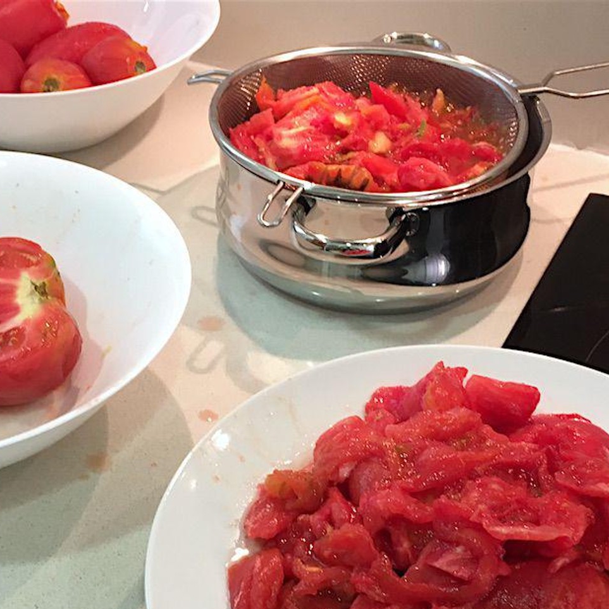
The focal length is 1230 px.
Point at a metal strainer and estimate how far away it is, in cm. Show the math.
Pixel: (357, 79)
Endpoints: (215, 95), (523, 106)
Apparent size = sqrt((523 - 215)**2 + (106 - 95)**2) = 308 px
True size ~ 20.7 cm
Distance from the camera = focal length * true size / apparent size = 1230 * 20.7 / 308 = 82.7 cm
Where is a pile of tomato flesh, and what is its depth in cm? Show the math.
Pixel: (368, 139)
Endpoints: (232, 128), (501, 150)
Apparent size = sqrt((501 - 232)**2 + (150 - 128)**2) = 270 px
True size ~ 17.3 cm
Distance from the camera = focal length * true size / apparent size = 1230 * 17.3 / 270 = 78.8 cm
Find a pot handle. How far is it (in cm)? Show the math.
Pixel: (351, 245)
Endpoints: (294, 236), (396, 239)
Apparent size = sqrt((396 - 294)**2 + (239 - 236)**2) = 102 px
True size ~ 5.9 cm
Distance from the camera = focal length * true size / apparent size = 1230 * 5.9 / 102 = 71.1 cm
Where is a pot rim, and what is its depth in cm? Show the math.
Pixel: (398, 196)
Endpoints: (209, 121), (548, 135)
Apparent size = sqrt((548 - 209)**2 + (135 - 121)**2) = 339 px
True size ~ 19.9 cm
Distance from the camera = focal length * true size / apparent size = 1230 * 19.9 / 339 = 72.2 cm
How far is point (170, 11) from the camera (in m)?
0.945
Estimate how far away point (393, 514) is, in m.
0.592
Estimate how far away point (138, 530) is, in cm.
65.3
